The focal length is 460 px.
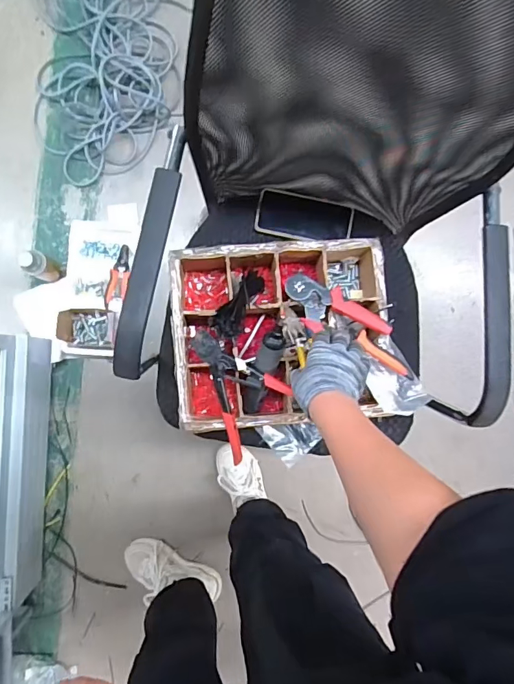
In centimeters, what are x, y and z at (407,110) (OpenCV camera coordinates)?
(22.2, -34.3, 67.8)

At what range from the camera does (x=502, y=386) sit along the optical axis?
61.3 centimetres

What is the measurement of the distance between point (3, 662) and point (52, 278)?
0.828m

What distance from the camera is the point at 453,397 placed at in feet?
4.191

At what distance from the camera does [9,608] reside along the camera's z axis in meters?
0.948

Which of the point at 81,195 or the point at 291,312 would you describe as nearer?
the point at 291,312

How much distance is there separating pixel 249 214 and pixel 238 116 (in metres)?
0.159

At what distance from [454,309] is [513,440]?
376 mm

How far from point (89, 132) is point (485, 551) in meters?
1.217

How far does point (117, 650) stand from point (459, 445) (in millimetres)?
1014

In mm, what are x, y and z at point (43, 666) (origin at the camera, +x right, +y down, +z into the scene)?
(-517, 787, 1113)

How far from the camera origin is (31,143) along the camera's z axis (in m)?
1.154

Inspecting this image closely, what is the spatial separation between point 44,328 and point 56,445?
0.295 metres

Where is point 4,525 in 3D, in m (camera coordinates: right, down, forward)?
(-0.524, 0.383, 0.954)

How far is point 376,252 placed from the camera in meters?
0.721

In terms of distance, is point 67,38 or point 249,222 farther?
point 67,38

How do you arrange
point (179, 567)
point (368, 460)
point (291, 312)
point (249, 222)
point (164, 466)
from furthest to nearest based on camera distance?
point (164, 466) > point (179, 567) > point (249, 222) > point (291, 312) > point (368, 460)

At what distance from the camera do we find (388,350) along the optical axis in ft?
2.307

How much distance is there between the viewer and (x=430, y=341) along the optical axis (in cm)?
130.7

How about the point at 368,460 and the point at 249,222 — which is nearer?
the point at 368,460

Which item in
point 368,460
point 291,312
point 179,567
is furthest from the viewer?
point 179,567

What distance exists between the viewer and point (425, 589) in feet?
0.904

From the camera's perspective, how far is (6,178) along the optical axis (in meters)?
1.155
